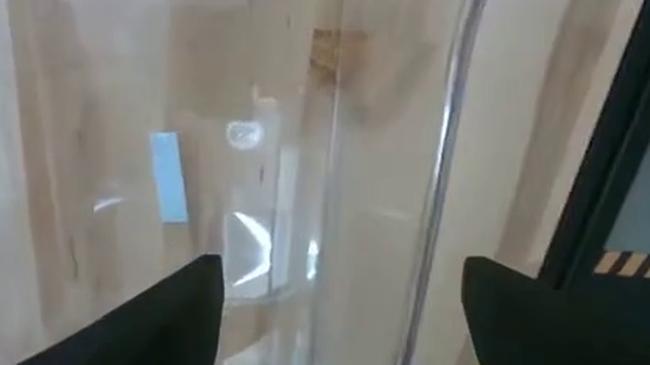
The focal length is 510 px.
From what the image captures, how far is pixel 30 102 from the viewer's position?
0.584 ft

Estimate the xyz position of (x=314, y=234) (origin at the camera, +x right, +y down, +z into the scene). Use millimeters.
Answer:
(-5, 22, 214)

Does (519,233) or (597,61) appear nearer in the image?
(597,61)

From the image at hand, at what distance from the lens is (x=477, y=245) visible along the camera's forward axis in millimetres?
223

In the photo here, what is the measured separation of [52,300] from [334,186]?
0.453ft

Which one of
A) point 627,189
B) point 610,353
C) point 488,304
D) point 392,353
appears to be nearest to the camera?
point 610,353

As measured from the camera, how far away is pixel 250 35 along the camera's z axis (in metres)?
0.173

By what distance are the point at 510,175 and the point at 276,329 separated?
0.125 meters

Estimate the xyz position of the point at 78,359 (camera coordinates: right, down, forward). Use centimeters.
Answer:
(-3.1, 2.2, 6.1)

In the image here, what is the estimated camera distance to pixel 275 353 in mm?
243

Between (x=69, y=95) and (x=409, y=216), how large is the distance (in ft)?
0.458

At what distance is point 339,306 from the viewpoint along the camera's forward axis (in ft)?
0.762

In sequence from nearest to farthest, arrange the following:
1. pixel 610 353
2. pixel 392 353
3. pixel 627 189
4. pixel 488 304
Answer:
pixel 610 353 < pixel 488 304 < pixel 627 189 < pixel 392 353

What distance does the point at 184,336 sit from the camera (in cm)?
7.9

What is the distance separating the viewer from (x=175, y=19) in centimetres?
16.8

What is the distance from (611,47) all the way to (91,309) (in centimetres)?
23.8

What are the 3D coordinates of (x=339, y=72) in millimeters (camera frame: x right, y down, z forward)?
(5, -39, 181)

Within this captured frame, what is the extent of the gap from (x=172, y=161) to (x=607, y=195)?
0.175 m

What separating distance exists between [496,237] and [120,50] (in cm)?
16.8

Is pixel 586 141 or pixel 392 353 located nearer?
pixel 586 141

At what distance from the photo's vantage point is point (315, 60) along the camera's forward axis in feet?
0.586

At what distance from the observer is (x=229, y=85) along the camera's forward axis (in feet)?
0.592

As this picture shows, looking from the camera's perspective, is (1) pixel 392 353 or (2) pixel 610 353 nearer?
(2) pixel 610 353
